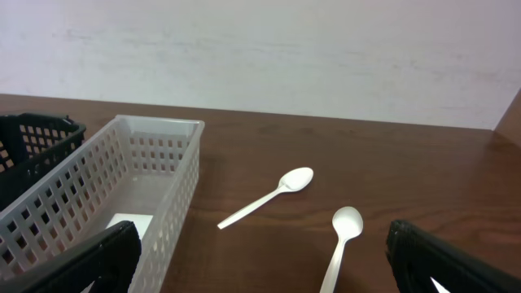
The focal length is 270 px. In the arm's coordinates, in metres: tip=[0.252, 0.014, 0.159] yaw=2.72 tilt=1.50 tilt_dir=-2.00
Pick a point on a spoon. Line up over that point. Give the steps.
Spoon: at (294, 181)
Where the gripper would land: below the image
Offset right in the image ~ 0.059 m
Offset up in the image ~ 0.252 m
Image right, in the arm's axes = (cos(yaw), sin(yaw)) = (cos(2.72), sin(2.72)) = (-0.912, 0.409)
Image up, in the arm's axes = (-sin(yaw), cos(yaw)) = (-0.409, -0.912)
Move = offset right * image right + offset up * image up = 0.059 * (-0.912, 0.409) + 0.252 * (-0.409, -0.912) = (-0.157, -0.206) m
Goal = tip + move = (0.252, 0.014) + (-0.157, -0.206) = (0.095, -0.192) m
Distance to move = sqrt((-0.157)**2 + (-0.206)**2) = 0.259 m
Lined up already (within 0.02 m)? 0.259 >= 0.02, so no
